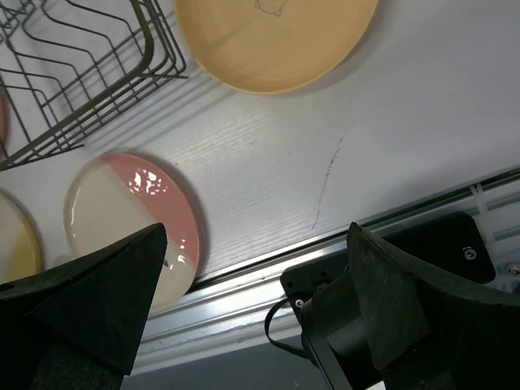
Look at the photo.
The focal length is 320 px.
[request] keeping the gripper still, which horizontal direction in the frame should the dish rack at (x=82, y=60) go to line up with it?
[reply] Right
[request] To reach the plate at (x=262, y=46), which way would the dish rack at (x=82, y=60) need to slide across the image, right or left?
[reply] Right
[request] Does forward motion of 60 centimetres put the gripper's fingertips on the far side of the point level with the dish rack at (x=82, y=60)?
[reply] Yes
